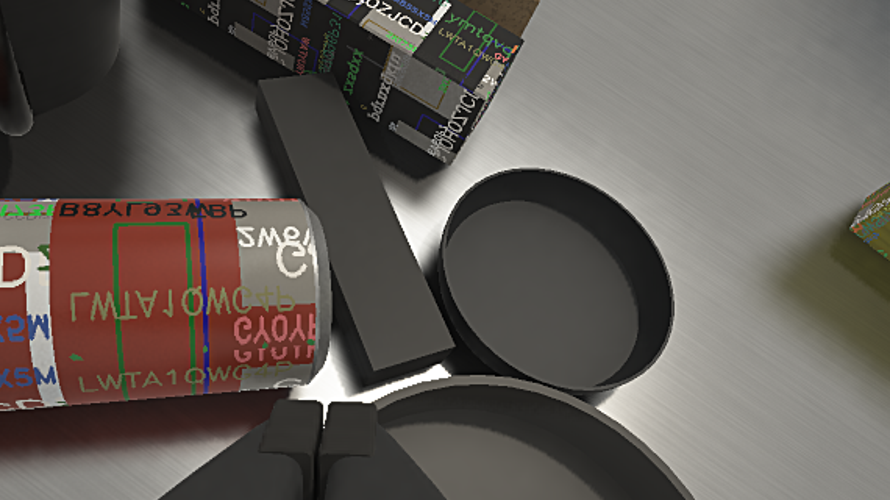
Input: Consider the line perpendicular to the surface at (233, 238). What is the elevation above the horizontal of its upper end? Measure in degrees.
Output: 84
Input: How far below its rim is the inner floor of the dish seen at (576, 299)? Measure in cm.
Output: 1.5
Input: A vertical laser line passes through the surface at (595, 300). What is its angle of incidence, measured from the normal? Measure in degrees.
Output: 0
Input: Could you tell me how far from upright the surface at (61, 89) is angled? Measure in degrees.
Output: 5
